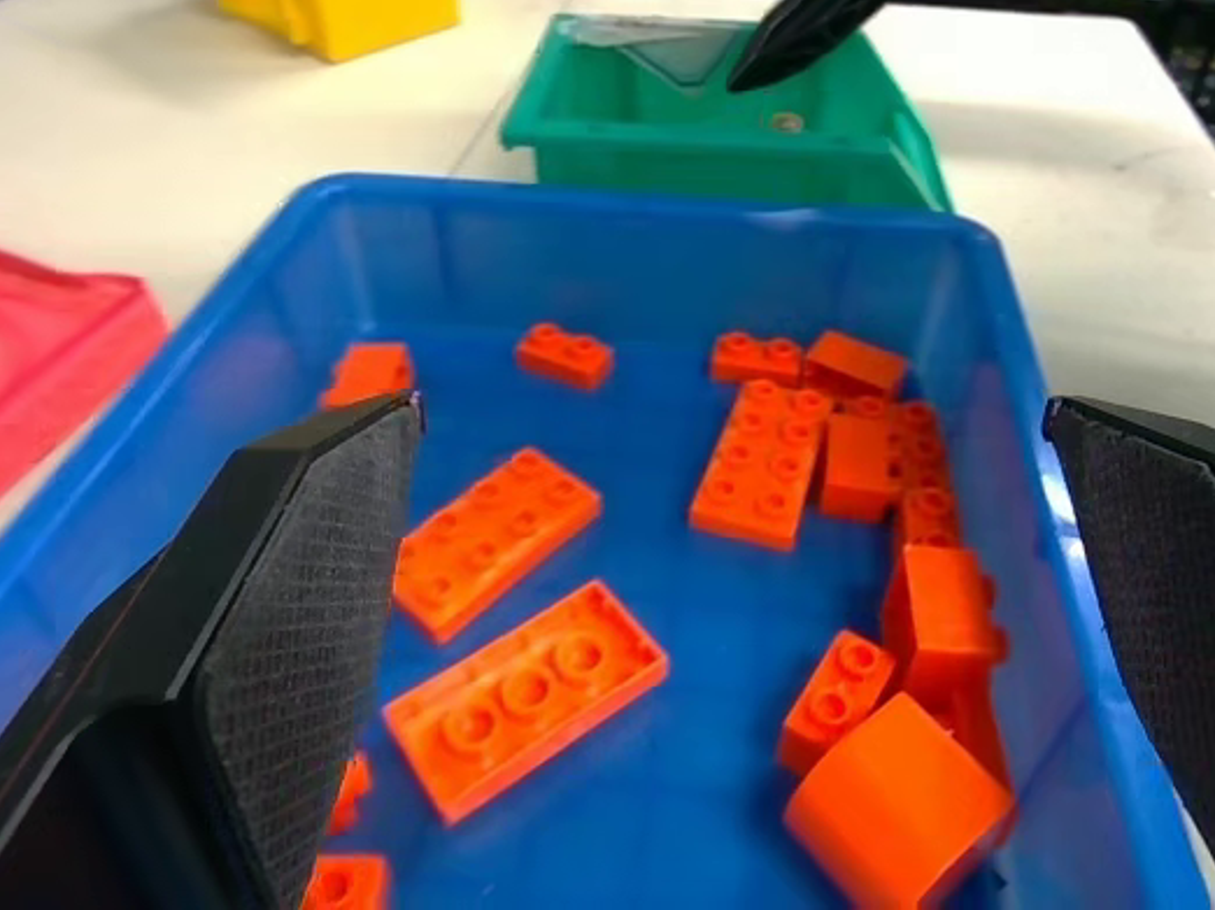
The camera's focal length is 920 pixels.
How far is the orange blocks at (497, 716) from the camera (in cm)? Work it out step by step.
True span ≈ 6.1 cm
Edges: (413, 769), (640, 627)
Span in pixels = sqrt((640 - 413)^2 + (769 - 627)^2) = 268 px
Depth = focal length * true span / span in pixels = 920 * 6.1 / 268 = 20.9 cm
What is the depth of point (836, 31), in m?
0.314
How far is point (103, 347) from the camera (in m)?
0.323
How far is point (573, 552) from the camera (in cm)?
26.3
